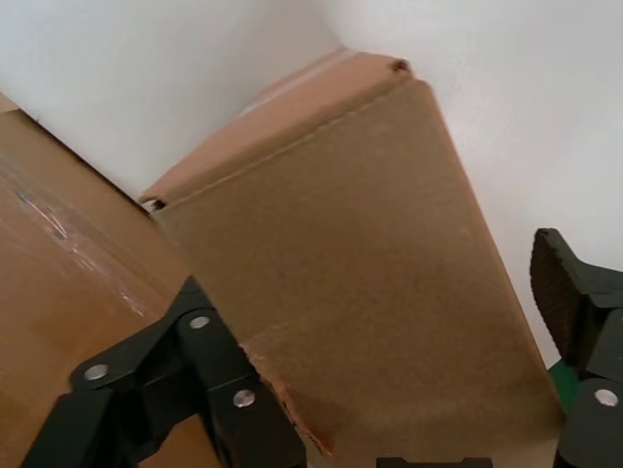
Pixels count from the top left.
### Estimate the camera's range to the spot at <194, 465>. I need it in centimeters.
22.1 centimeters

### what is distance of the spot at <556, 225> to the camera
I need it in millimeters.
343 millimeters

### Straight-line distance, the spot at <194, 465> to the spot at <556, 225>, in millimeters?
272 millimeters

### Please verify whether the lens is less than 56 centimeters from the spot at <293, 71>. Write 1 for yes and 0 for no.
1

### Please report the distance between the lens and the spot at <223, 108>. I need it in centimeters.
31.1 centimeters

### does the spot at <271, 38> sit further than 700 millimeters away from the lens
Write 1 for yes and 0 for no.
0

